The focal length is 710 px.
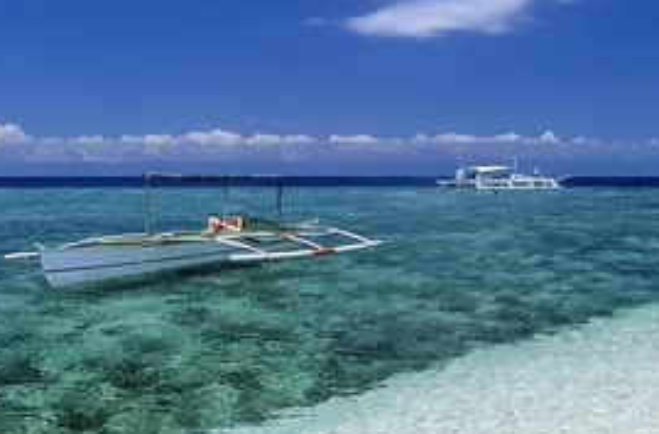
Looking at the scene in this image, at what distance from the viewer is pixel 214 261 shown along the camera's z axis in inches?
1003

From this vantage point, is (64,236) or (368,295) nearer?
(368,295)

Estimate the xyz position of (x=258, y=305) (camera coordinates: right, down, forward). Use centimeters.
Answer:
(-187, 233, 1862)

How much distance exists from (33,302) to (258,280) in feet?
22.7

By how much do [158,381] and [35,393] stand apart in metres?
1.88

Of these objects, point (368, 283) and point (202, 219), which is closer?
point (368, 283)

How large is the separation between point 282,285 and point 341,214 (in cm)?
3867

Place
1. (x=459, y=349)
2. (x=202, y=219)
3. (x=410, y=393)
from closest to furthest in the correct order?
1. (x=410, y=393)
2. (x=459, y=349)
3. (x=202, y=219)

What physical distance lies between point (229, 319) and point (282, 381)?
5341 mm

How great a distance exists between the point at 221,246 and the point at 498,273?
954cm

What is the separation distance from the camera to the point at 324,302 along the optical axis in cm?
1887

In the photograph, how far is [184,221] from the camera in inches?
1939

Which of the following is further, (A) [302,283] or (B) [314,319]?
(A) [302,283]

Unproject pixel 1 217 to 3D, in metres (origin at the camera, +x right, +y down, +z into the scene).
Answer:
(-24.93, 0.08, 54.05)

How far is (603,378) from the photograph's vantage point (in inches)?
441

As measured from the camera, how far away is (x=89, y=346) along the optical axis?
14070 mm

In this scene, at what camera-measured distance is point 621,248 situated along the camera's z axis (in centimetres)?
3223

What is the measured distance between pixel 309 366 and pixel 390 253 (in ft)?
59.7

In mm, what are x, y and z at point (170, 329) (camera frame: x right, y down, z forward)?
(-3519, 2508, 15683)

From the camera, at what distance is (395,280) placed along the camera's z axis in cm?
2268

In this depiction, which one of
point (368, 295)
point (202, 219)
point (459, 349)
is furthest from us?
point (202, 219)

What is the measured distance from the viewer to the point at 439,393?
10815mm

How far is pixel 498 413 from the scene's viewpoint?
9.74 meters
